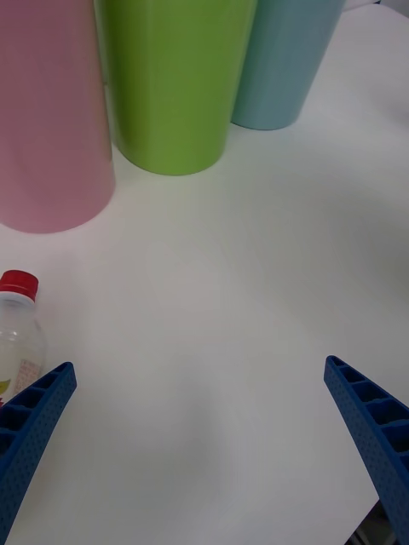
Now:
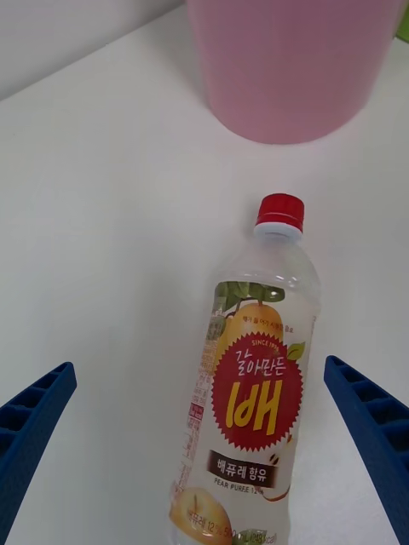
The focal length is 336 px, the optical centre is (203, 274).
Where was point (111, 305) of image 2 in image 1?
out of view
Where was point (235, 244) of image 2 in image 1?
out of view
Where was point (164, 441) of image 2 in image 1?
out of view
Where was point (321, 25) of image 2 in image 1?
[27, 159]
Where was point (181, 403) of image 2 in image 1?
out of view
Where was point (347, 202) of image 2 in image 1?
[88, 275]
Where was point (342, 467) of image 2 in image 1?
[59, 487]
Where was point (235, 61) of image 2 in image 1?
out of view
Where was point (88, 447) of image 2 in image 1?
out of view
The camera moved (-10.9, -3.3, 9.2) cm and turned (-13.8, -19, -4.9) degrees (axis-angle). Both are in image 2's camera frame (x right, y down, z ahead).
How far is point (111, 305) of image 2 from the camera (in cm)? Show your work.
In image 1: out of view, so can't triangulate
Depth by eye ≈ 26.7 cm
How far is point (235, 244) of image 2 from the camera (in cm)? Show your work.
In image 1: out of view, so can't triangulate
Depth by eye ≈ 26.6 cm
